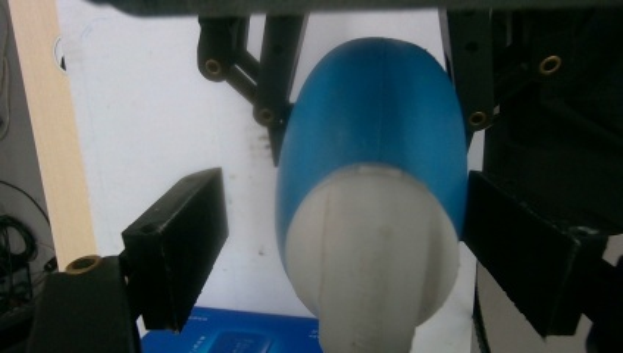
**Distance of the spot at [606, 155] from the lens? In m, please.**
0.391 m from the camera.

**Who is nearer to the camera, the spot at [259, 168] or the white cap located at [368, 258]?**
That would be the white cap located at [368, 258].

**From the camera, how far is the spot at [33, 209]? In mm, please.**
It's about 1239 mm away.

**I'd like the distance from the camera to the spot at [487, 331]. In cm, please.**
Somewhere near 103.3 cm.

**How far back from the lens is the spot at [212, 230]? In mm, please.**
Roughly 112 mm from the viewpoint.

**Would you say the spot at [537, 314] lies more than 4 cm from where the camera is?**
yes

